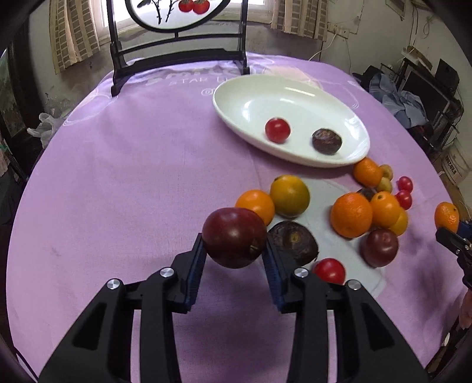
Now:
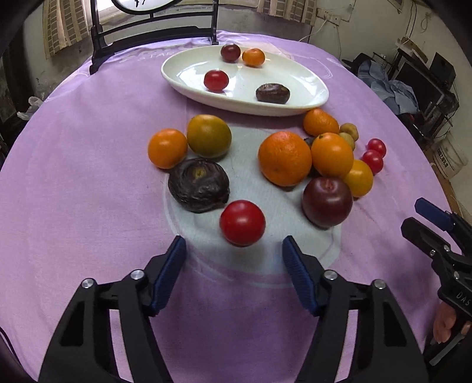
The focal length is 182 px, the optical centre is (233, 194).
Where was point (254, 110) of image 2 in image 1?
[320, 165]
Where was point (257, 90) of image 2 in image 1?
[314, 138]
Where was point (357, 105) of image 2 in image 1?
[384, 137]
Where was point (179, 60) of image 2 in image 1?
[224, 93]
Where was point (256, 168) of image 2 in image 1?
[326, 222]
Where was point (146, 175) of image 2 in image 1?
hidden
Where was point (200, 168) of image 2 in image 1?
[294, 233]
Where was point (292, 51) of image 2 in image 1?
[317, 76]
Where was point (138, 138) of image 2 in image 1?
[208, 191]
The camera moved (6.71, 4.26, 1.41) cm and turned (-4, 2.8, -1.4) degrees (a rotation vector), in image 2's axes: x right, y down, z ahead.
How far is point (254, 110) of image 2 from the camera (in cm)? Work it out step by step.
Same point in image 1: (320, 165)
Lens distortion: too large to triangulate
Estimated depth ~ 17.1 cm
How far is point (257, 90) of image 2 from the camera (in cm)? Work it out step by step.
Same point in image 1: (314, 138)
Lens distortion: too large to triangulate
Estimated depth ~ 19.8 cm
